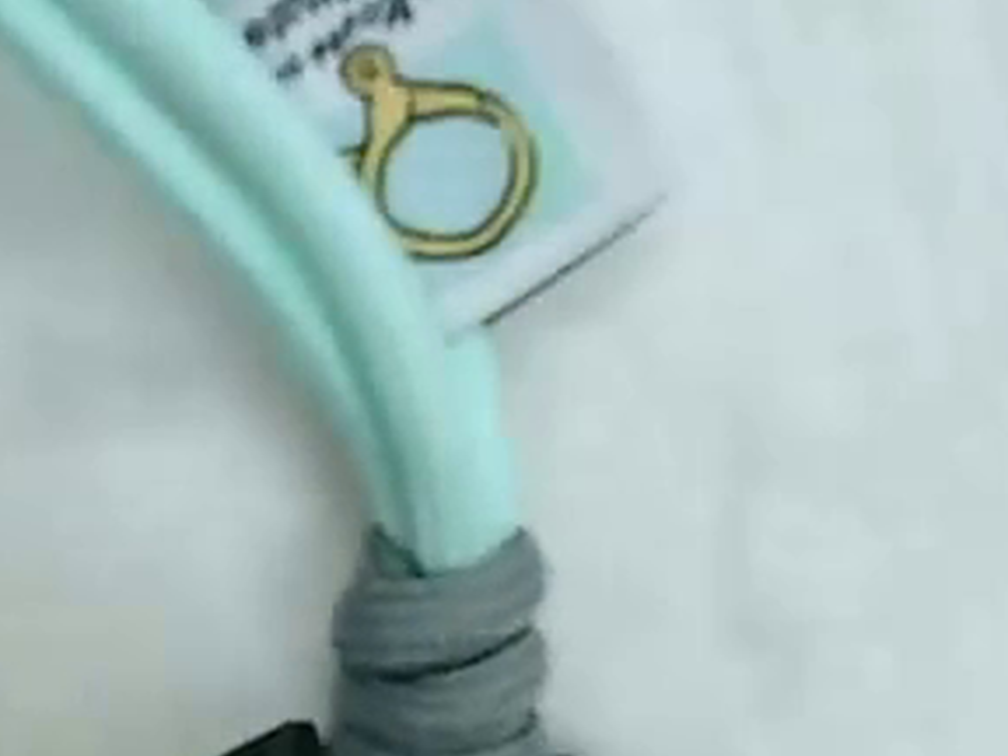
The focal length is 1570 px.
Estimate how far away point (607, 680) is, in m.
0.141
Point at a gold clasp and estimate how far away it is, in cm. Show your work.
Position in the image: (442, 134)
Edge pixels: (375, 47), (499, 238)
Span in pixels = sqrt((499 - 375)^2 + (238 - 47)^2) = 228 px
Real span ≈ 1.8 cm
Distance = focal length * real span / span in pixels = 1570 * 1.8 / 228 = 12.4 cm
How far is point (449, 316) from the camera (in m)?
0.129
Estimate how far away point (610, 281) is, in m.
0.136
